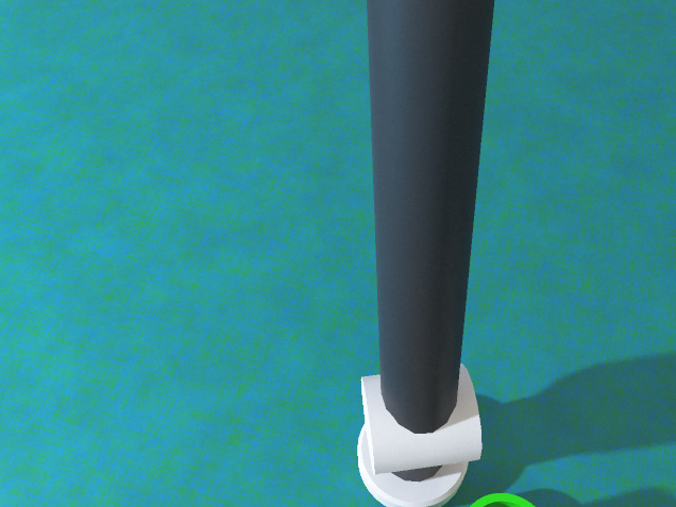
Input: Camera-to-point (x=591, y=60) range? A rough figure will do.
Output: 1.05 meters
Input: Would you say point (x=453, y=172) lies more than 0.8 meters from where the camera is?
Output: no
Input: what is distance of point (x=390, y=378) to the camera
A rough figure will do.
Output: 0.55 meters
